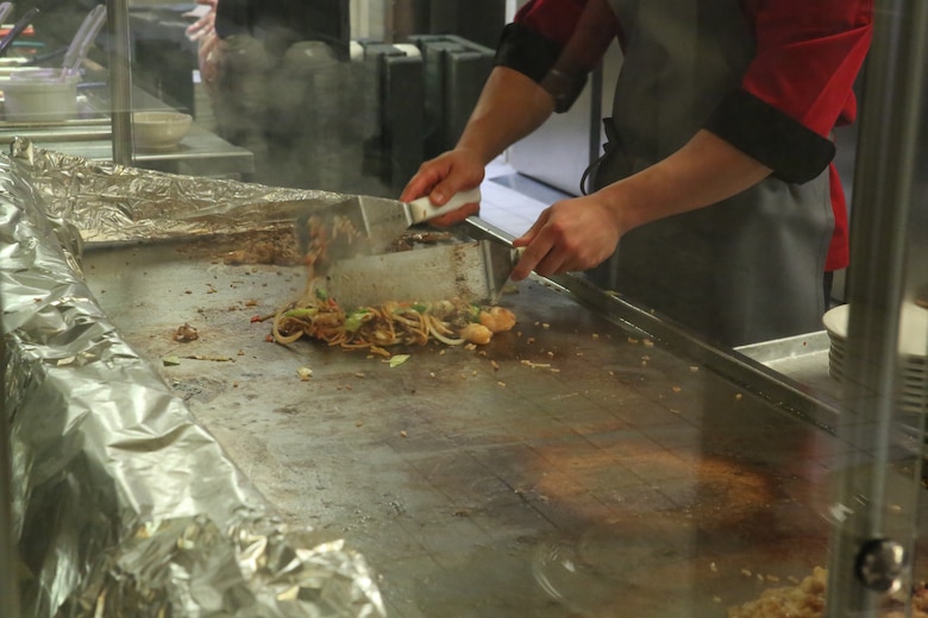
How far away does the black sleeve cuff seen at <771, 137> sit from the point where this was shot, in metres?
2.54 metres.

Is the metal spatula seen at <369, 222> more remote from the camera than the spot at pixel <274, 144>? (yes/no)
No.

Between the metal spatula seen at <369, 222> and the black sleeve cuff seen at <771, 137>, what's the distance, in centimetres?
66 centimetres.

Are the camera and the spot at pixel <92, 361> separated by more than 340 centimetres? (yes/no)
No.

